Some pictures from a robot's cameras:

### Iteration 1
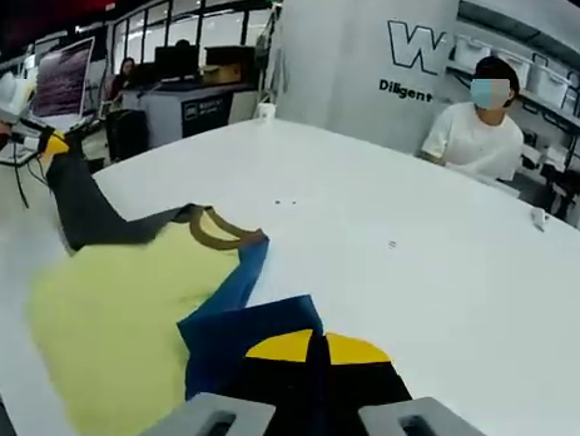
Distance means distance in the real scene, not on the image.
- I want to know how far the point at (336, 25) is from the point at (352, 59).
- 1.3 ft.
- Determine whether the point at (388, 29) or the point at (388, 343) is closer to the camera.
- The point at (388, 343).

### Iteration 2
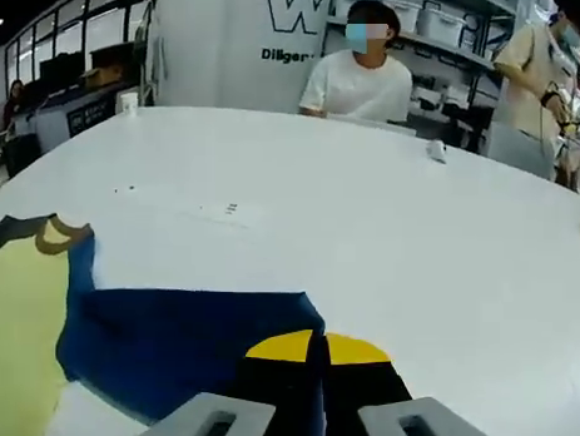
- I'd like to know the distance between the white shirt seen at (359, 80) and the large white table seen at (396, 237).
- 2.9 ft.

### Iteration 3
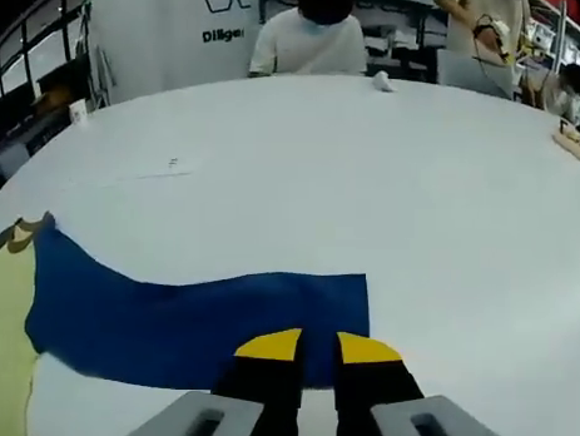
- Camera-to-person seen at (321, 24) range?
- 2.5 ft.
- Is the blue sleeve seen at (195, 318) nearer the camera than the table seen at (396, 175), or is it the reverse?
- The blue sleeve.
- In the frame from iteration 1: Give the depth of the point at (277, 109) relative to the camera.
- 8.5 ft.
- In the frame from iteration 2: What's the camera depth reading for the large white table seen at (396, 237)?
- 1.2 ft.
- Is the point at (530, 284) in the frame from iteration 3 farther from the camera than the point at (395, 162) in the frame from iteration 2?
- No.
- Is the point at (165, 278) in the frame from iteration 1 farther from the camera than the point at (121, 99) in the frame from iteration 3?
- No.
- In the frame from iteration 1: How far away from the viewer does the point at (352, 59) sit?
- 7.3 ft.
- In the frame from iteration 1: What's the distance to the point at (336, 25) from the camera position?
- 6.5 ft.
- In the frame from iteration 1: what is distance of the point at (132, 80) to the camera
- 7.4 ft.
